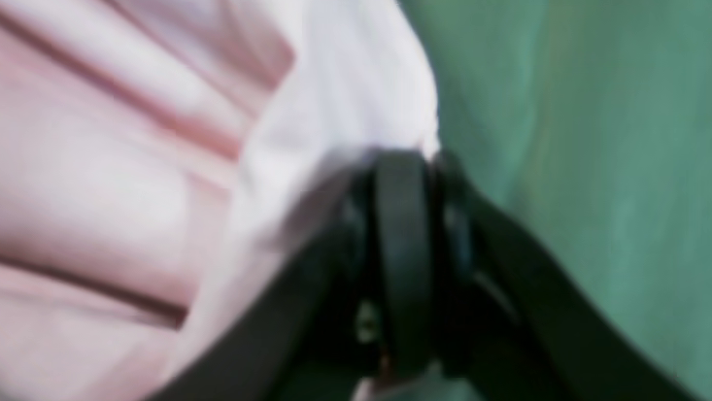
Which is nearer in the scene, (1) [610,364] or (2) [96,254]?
(1) [610,364]

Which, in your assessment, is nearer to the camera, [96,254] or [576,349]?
[576,349]

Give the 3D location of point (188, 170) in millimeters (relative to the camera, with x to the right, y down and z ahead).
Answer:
(-45, -8, 153)

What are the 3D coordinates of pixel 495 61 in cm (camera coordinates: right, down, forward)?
(3.9, -3.9, 14.7)

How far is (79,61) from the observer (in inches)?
6.25

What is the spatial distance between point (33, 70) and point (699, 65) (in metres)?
0.185

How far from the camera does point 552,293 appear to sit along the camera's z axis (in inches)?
2.93

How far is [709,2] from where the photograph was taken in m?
0.136

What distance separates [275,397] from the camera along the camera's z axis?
0.063 meters

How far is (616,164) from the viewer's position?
0.138 m

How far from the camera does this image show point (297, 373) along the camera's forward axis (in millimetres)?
69

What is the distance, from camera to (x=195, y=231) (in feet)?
0.490

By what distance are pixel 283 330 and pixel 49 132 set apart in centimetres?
11.7

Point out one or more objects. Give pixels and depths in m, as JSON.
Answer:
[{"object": "t-shirt", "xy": [47, 173], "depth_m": 0.156}]

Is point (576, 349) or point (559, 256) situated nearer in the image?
point (576, 349)

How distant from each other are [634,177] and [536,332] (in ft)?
0.295

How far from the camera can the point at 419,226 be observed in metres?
0.095
